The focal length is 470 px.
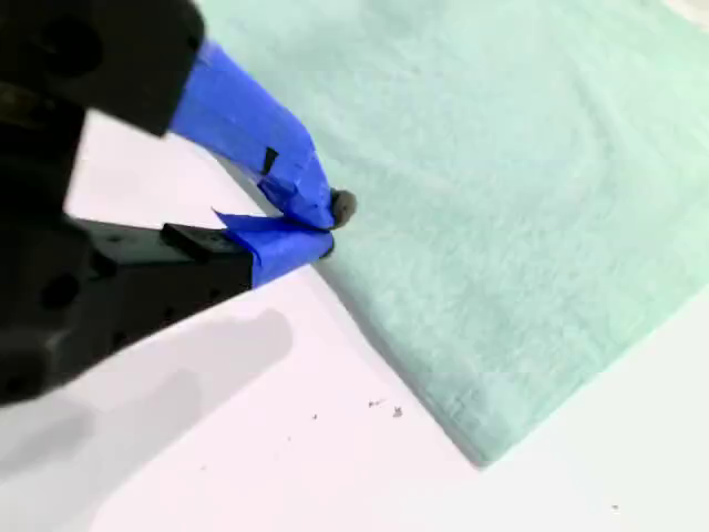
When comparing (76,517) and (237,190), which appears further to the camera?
(237,190)

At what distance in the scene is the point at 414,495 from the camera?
13.6 cm

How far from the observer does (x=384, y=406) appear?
14.9 cm

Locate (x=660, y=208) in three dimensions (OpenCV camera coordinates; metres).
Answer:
(0.116, -0.022, 0.200)

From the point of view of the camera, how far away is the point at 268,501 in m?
0.133

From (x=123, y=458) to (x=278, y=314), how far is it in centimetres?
6.1

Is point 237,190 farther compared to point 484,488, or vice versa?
point 237,190

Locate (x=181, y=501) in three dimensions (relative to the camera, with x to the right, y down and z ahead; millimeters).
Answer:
(-53, 72, 131)

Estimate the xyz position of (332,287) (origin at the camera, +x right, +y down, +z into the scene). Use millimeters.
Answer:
(-17, 13, 173)

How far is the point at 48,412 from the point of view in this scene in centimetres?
14.2

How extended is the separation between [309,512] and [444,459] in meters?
0.041

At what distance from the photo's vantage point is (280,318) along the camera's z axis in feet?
0.540

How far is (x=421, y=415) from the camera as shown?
14.7 centimetres

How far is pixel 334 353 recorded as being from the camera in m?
0.159

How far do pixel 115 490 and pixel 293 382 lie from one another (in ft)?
0.177

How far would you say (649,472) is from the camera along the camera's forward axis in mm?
147

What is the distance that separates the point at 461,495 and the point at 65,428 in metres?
0.114

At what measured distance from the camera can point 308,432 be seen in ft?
0.472

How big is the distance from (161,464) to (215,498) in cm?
1.9

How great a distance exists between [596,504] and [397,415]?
0.205 feet
